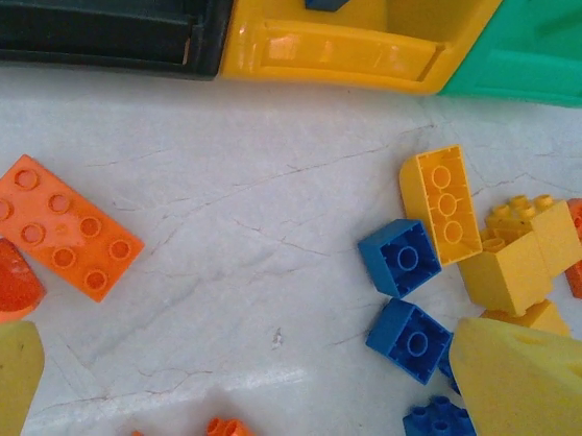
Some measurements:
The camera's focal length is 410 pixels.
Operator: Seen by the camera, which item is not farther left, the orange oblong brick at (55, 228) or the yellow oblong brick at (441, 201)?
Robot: the yellow oblong brick
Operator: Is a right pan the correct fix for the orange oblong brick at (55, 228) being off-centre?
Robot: no
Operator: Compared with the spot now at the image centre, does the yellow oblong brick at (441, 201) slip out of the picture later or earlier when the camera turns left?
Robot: earlier
